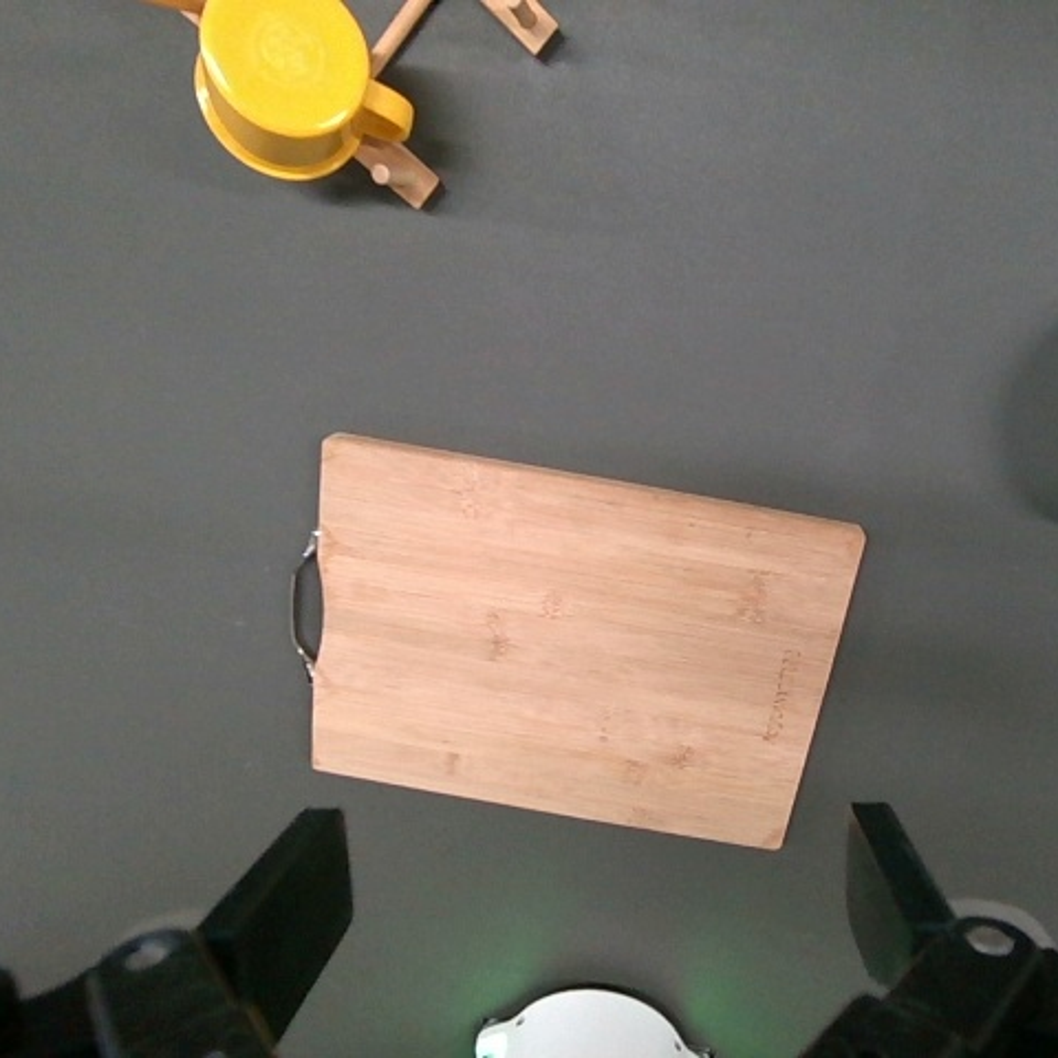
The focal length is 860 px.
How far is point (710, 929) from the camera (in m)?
0.63
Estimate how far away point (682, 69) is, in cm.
45.0
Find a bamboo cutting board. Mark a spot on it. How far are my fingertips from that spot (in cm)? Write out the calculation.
Where the fingertips would meet: at (601, 861), depth ≈ 16.4 cm
Bamboo cutting board: at (580, 662), depth ≈ 55.3 cm
Ahead = object depth − fingertip depth = 55.3 − 16.4 = 38.9 cm
Right of the fingertips ≈ -3.7 cm
Down from the fingertips ≈ 1.8 cm
Distance = √(ahead² + right² + down²) = √(38.9² + (-3.7)² + 1.8²) = 39.1 cm
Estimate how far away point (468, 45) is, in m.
0.45
